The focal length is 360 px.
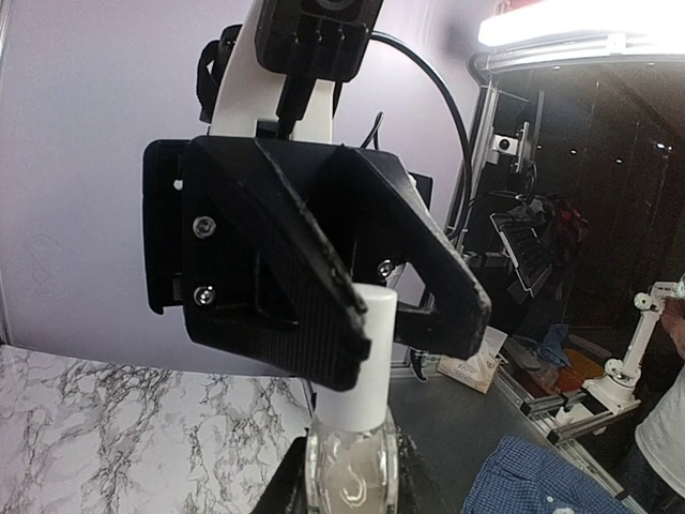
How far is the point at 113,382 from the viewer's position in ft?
1.872

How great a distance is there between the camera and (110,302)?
62.9cm

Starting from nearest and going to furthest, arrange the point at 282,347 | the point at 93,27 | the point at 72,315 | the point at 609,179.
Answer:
the point at 282,347
the point at 93,27
the point at 72,315
the point at 609,179

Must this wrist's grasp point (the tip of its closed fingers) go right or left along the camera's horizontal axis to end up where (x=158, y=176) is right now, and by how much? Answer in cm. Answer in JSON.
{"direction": "left", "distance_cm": 6.6}

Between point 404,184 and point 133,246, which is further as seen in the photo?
point 133,246

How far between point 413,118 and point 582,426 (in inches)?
31.66

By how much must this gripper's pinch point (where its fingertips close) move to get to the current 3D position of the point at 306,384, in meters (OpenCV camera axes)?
(-0.090, 0.200, 0.630)

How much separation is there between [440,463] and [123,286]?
0.695 m

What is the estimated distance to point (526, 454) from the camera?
1.891 feet

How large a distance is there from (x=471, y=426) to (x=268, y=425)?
41.8cm

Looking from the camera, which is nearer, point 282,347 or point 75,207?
point 282,347

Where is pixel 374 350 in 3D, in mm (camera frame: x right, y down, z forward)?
(5, 18, 75)

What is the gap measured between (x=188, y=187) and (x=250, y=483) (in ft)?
1.684

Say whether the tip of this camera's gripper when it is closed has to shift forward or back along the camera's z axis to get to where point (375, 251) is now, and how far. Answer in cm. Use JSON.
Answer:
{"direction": "forward", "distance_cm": 3.2}

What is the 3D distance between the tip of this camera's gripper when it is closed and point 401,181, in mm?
82

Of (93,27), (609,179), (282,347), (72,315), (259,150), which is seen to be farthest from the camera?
(609,179)

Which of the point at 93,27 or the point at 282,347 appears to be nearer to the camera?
the point at 282,347

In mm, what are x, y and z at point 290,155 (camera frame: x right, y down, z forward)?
(-20, -36, 116)

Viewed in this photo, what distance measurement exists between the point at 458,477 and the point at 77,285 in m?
0.822

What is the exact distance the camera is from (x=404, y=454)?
7.6 cm

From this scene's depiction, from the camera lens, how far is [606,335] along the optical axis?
6.089ft

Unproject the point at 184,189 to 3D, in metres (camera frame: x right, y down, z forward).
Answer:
(-0.047, -0.021, 0.095)

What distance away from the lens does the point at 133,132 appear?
0.539 m

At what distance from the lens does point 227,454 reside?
0.501m

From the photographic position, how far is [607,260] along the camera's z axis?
2199mm

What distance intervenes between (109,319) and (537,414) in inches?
39.26

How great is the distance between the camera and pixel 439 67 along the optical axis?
25.51 inches
